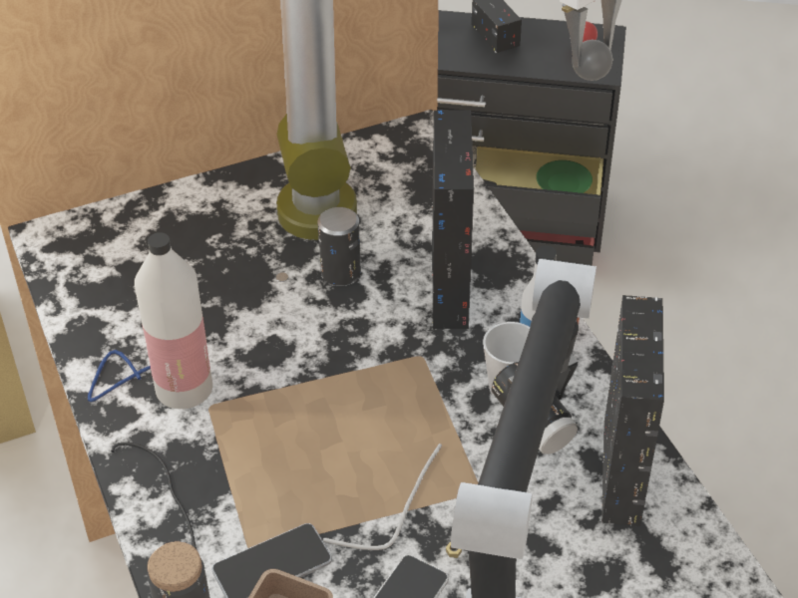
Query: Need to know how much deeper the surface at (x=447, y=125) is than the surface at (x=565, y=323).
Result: 0.45 m
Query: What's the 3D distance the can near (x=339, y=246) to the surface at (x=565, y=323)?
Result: 0.65 m
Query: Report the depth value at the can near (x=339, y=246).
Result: 2.30 m
